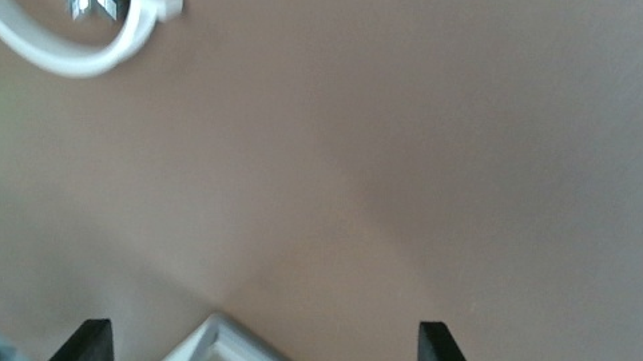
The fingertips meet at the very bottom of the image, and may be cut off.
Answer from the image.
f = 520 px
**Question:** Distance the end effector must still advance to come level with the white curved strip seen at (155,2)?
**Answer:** 188 millimeters.

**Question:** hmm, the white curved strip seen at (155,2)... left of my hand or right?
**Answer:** Left.

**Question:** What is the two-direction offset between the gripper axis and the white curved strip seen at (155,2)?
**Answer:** Left: 84 millimeters / up: 146 millimeters.

